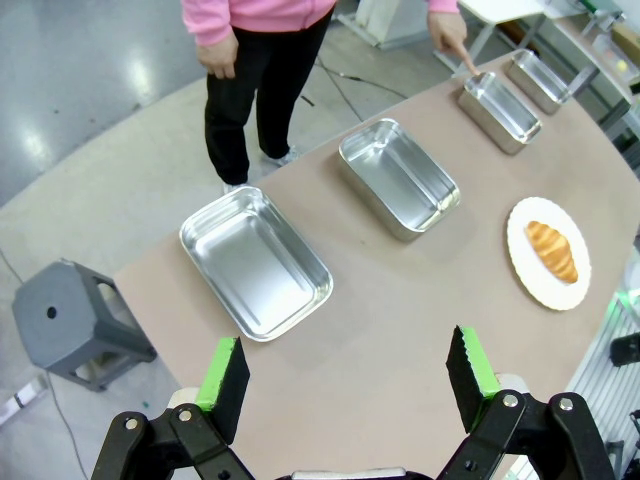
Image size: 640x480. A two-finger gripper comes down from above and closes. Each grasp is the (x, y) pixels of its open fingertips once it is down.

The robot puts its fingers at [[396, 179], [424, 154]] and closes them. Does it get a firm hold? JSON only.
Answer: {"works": true}

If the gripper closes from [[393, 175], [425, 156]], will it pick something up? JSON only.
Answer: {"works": true}

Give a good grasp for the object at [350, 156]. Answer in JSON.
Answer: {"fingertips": [[416, 214], [428, 245]]}

